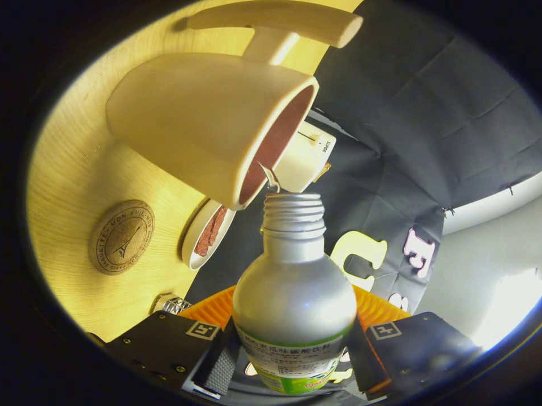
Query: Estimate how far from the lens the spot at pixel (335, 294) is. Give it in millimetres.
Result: 71
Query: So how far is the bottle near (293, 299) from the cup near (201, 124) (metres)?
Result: 0.082
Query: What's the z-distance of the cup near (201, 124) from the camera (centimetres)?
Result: 5.0
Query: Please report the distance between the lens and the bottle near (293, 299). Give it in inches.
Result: 2.6
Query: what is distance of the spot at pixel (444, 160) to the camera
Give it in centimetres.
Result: 76.5
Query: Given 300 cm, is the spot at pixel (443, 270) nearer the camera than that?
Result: Yes.
